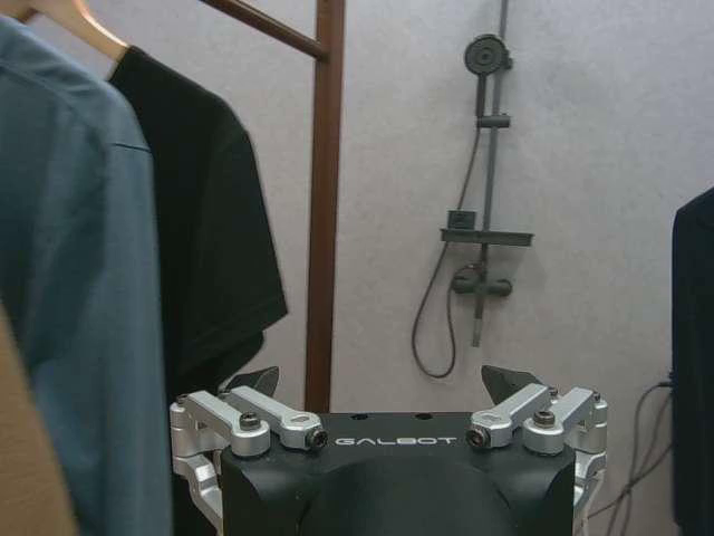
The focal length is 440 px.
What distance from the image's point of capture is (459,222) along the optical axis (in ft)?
4.541

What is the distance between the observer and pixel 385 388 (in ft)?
5.312

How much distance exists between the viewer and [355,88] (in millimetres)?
1561

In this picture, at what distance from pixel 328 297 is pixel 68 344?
1.738 ft

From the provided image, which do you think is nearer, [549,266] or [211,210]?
[211,210]

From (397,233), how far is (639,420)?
98.7 centimetres

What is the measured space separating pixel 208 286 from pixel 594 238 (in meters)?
1.359

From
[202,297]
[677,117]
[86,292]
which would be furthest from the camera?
[677,117]

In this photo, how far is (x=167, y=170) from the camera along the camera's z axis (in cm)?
37.0

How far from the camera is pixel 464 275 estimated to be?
146.8cm

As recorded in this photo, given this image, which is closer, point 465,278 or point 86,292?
point 86,292

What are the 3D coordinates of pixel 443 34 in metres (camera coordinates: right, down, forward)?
(0.283, -0.801, 1.465)

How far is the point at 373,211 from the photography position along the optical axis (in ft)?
5.180

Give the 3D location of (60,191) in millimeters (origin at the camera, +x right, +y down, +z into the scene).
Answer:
(-184, -51, 271)

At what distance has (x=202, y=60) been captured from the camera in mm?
1715

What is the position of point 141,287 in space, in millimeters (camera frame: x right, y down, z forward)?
(-146, 9, 295)

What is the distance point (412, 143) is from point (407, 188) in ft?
0.502

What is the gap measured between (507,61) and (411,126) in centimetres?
35.6

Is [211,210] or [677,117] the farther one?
[677,117]

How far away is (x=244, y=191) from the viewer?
0.371m

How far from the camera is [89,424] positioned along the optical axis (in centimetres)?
27.9

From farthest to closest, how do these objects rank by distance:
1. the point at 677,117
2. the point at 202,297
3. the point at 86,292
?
1. the point at 677,117
2. the point at 202,297
3. the point at 86,292

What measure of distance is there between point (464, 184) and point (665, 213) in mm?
607
